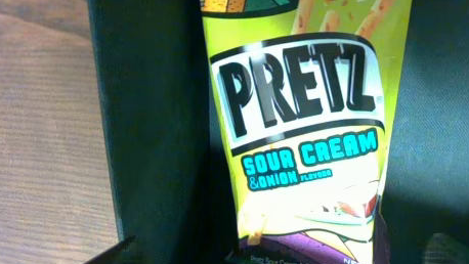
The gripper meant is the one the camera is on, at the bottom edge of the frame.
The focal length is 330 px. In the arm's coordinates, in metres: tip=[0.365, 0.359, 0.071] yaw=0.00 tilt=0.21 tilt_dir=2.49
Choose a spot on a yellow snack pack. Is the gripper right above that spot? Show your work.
Yellow snack pack: pixel (304, 18)
Spot straight below the gripper: (299, 200)
Offset right in the image ~ 0.000 m
Offset up in the image ~ 0.067 m
Image right, in the arm's axes = (cos(yaw), sin(yaw)) = (cos(0.00), sin(0.00)) = (1.000, 0.000)
Image up, in the arm's axes = (-sin(yaw), cos(yaw)) = (0.000, 1.000)
Move = offset right * image right + offset up * image up = 0.000 * (1.000, 0.000) + 0.067 * (0.000, 1.000) = (0.000, 0.067) m
Target = tip + move = (0.365, 0.359) + (0.000, 0.067) = (0.365, 0.426) m
Distance to move = sqrt(0.000**2 + 0.067**2) = 0.067 m
Lined up (within 0.02 m)? 0.067 >= 0.02, so no
